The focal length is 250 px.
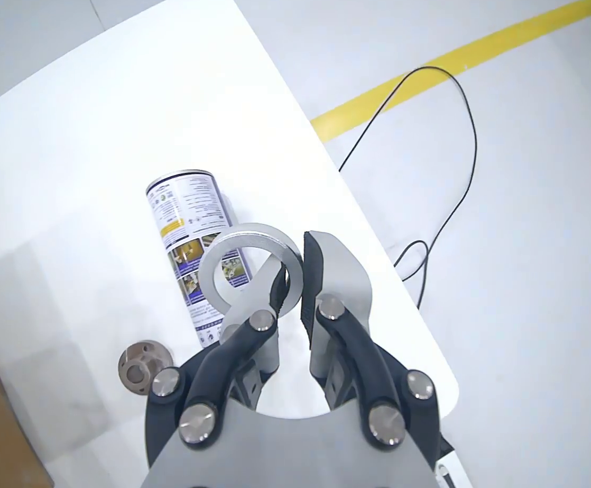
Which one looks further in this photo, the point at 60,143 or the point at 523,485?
the point at 523,485

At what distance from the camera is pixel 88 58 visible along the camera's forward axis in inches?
11.47

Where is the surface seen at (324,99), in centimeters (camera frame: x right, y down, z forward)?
(10.5, -51.3, 88.8)

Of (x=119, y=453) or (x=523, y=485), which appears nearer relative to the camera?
(x=119, y=453)

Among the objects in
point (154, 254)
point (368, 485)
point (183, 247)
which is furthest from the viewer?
point (154, 254)

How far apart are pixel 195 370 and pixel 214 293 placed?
0.180ft

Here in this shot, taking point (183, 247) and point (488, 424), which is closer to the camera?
point (183, 247)

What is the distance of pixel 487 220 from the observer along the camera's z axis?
0.853 m

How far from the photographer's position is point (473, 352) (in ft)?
2.762

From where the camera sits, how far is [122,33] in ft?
0.962

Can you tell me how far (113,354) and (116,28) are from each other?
0.383m

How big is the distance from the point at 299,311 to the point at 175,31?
0.361 meters

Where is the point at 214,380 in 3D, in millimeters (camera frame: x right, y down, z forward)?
(-21, 36, 68)

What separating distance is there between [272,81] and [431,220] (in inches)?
29.78

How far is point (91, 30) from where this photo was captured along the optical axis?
0.953m

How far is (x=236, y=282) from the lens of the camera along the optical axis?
0.719 feet

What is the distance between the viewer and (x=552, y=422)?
0.836 metres

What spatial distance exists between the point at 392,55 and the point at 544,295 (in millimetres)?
1040

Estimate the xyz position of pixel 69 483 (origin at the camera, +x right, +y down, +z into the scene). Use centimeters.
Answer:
(-24.6, 26.0, 26.4)

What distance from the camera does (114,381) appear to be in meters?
0.271

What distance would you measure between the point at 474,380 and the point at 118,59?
1.213m

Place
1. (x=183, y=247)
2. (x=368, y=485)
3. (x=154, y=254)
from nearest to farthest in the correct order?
(x=368, y=485), (x=183, y=247), (x=154, y=254)

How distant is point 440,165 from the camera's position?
0.865 meters
